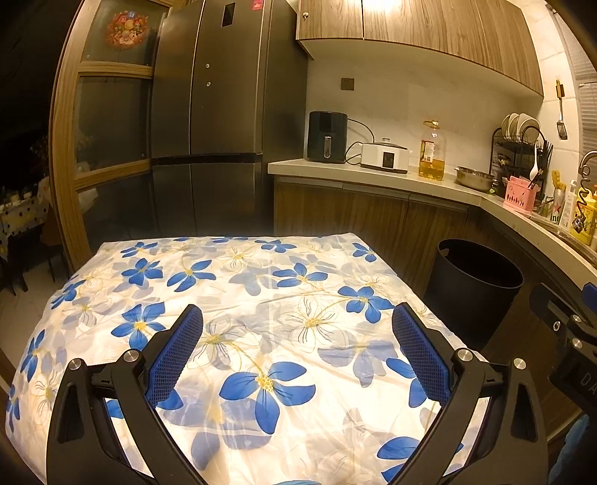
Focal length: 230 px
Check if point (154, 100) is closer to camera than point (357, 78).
Yes
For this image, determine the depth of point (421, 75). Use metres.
1.029 metres
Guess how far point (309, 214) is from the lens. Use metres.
1.057 metres
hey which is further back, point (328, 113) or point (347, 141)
Point (347, 141)
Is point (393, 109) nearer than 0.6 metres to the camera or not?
No
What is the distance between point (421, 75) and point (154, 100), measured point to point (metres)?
1.628 metres
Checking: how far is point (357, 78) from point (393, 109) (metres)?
0.316 metres
